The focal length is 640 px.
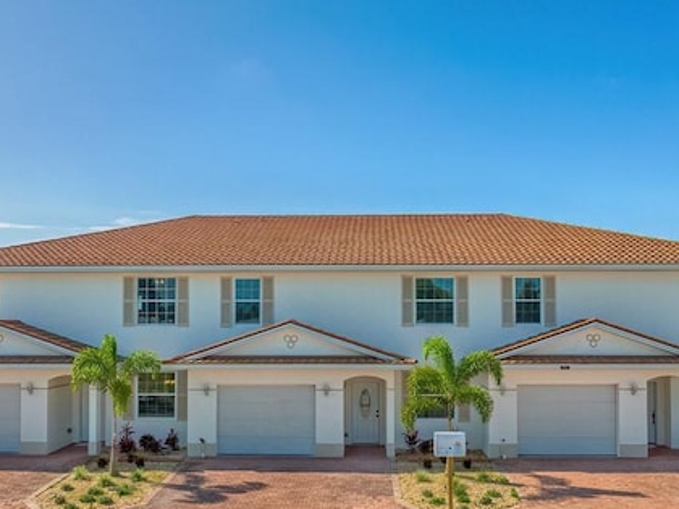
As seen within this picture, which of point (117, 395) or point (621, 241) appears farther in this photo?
point (621, 241)

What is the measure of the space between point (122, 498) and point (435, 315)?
11.2 m

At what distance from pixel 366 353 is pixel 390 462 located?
3330 mm

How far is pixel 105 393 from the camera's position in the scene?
20661mm

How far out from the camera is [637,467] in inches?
724

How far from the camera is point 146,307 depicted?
22133 millimetres

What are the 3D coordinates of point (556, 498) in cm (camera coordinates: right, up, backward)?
(530, -597, -1558)

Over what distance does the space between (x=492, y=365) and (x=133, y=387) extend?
1179 cm

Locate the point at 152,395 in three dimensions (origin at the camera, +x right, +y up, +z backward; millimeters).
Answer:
(-6252, -4727, -21327)

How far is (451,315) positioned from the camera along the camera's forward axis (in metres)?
21.7

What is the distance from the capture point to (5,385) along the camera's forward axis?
20417 mm

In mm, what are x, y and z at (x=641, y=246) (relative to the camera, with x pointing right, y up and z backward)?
(10722, 265, -22949)

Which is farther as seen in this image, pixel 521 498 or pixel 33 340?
pixel 33 340

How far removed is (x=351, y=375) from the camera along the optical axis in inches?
769

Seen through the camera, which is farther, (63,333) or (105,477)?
(63,333)

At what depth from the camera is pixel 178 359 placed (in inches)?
776

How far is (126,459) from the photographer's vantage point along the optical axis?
19.4 meters

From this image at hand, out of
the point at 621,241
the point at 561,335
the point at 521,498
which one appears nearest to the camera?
the point at 521,498

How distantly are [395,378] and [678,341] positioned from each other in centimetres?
957

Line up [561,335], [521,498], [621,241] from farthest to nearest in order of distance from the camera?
1. [621,241]
2. [561,335]
3. [521,498]

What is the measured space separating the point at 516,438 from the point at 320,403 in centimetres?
609

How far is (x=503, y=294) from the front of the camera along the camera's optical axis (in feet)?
71.1

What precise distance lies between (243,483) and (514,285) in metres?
11.0
